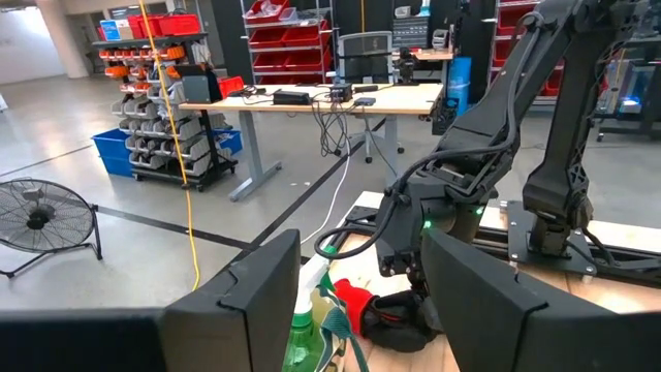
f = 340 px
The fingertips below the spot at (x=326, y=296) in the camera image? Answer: No.
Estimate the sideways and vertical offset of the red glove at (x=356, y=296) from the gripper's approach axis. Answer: 2.2 cm to the right; 25.1 cm down.
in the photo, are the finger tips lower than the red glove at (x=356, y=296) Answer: No.
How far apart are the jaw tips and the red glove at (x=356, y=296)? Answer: 39.2 cm.
